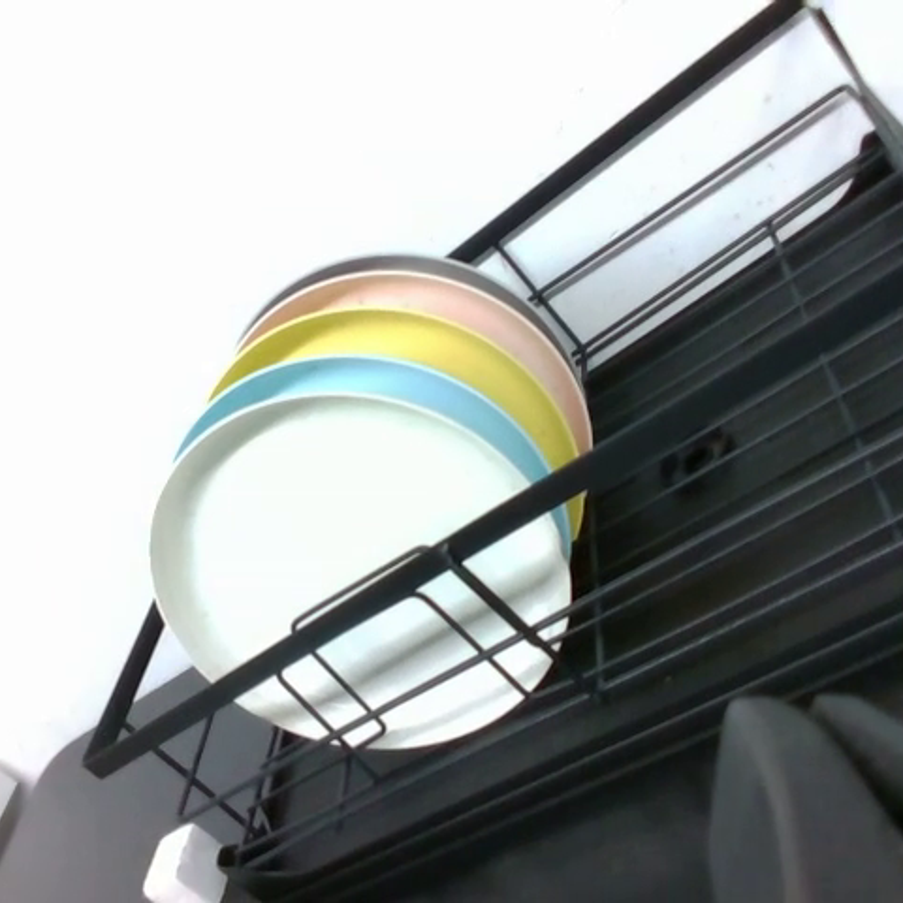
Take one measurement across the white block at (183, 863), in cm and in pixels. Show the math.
Physical size: about 3.4 cm
Edge pixels: (153, 863), (217, 863)
Apparent size = 217 - 153 = 64 px
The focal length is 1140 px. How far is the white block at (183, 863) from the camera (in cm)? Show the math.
Distance from the camera = focal length * physical size / apparent size = 1140 * 3.4 / 64 = 60.6 cm
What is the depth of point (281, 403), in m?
0.464
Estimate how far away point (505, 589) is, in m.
0.499
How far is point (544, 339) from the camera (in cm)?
52.1
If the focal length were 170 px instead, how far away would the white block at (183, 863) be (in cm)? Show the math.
Distance from the camera = focal length * physical size / apparent size = 170 * 3.4 / 64 = 9.0 cm
